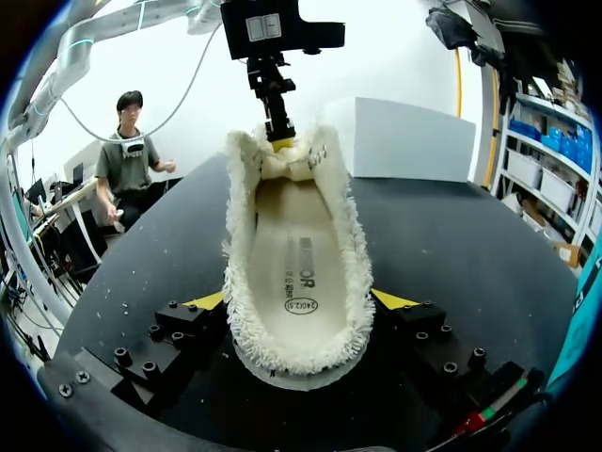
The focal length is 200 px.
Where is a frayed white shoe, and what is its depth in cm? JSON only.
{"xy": [297, 284], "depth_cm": 11.1}
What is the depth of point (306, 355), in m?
0.065
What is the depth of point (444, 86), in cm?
112.9
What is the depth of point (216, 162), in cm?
51.3
